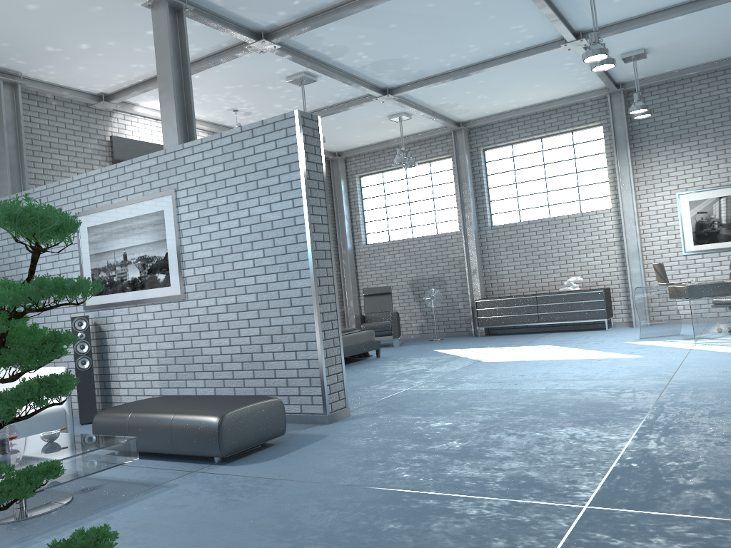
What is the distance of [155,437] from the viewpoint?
423cm

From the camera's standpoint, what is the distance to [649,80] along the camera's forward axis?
10176 millimetres

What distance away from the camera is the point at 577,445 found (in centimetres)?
364

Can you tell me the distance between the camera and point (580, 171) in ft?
36.6

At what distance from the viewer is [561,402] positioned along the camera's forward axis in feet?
16.0

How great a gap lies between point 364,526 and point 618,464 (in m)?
1.39

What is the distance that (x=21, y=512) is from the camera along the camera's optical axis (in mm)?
3369

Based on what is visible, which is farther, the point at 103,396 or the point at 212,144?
the point at 103,396

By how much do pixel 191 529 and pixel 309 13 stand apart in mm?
5476

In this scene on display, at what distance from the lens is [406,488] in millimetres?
3165

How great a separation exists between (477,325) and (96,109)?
23.4 feet

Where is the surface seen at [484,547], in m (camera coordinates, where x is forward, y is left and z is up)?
(2.37, -0.44, -1.02)

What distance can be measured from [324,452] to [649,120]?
28.9 feet

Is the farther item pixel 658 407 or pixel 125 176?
pixel 125 176

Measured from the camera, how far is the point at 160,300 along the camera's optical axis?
5.90 meters

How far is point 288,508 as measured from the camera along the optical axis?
120 inches

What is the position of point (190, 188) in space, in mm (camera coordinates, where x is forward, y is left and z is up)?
(5689, 1575, 773)

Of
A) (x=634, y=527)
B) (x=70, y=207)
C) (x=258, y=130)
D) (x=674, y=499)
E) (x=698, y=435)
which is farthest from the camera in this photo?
(x=70, y=207)

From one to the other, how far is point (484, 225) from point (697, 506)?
9.58 meters

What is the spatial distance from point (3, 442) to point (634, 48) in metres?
8.78

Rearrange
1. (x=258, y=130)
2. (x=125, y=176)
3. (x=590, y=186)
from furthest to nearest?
(x=590, y=186) > (x=125, y=176) > (x=258, y=130)

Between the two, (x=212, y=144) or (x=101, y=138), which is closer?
(x=212, y=144)

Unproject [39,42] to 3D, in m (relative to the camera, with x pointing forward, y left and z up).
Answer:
(6.75, 3.48, 2.47)
